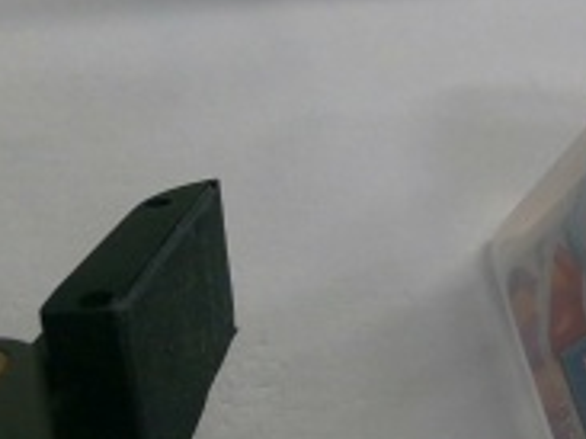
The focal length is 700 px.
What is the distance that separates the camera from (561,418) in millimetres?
146

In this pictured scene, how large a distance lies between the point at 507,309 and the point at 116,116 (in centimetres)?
10.4

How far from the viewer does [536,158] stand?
0.653 ft

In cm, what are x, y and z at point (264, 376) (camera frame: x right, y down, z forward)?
(-0.6, 3.2, 14.4)

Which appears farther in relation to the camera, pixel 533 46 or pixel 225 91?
pixel 533 46

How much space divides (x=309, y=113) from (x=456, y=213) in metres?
0.05

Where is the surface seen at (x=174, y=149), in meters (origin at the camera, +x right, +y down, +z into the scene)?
(-0.027, -0.016, 0.169)

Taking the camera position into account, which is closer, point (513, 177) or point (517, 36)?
point (513, 177)

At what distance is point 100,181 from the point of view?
160 mm

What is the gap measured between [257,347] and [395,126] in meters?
0.08

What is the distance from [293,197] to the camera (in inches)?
6.68

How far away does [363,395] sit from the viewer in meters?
0.15

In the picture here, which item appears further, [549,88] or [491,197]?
[549,88]

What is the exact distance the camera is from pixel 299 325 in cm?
15.2

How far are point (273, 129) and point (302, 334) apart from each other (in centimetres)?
5.6

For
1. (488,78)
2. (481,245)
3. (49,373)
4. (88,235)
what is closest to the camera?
(49,373)

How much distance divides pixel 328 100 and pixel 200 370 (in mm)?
111

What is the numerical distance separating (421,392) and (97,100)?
10.0 centimetres

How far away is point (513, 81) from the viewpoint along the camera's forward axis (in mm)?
215

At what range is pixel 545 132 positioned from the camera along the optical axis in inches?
8.13

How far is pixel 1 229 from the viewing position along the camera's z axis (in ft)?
0.49

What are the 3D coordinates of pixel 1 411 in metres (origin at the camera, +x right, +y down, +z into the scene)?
(-0.027, 0.018, 0.069)

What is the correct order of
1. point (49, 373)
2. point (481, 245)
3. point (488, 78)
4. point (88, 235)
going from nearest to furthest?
point (49, 373)
point (88, 235)
point (481, 245)
point (488, 78)
